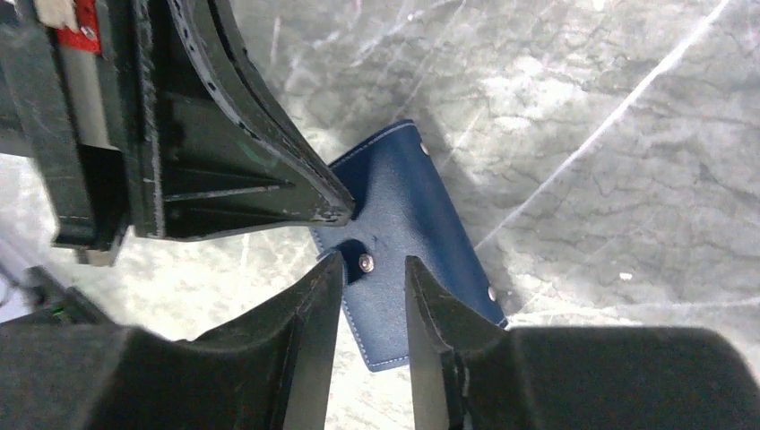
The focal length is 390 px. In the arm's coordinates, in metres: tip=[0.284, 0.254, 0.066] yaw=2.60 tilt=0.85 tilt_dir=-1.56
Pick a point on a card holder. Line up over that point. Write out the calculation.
Card holder: pixel (404, 223)
Going straight down, the gripper lands at: (414, 242)
Error right in the picture ~ -0.005 m
Error up in the picture ~ 0.009 m
Picture right, in the arm's axes = (cos(yaw), sin(yaw)) = (cos(2.60), sin(2.60)) = (-0.857, 0.516)
Picture up, in the arm's axes = (-sin(yaw), cos(yaw)) = (-0.516, -0.857)
Move = error right * picture right + error up * picture up = -0.005 * (-0.857, 0.516) + 0.009 * (-0.516, -0.857) = (0.000, -0.010) m
Goal = tip + move = (0.284, 0.254) + (0.000, -0.010) = (0.284, 0.244) m
Length of the move = sqrt(0.000**2 + (-0.010)**2) = 0.010 m
Lined up before moving (within 0.02 m)? 0.010 < 0.02, so yes
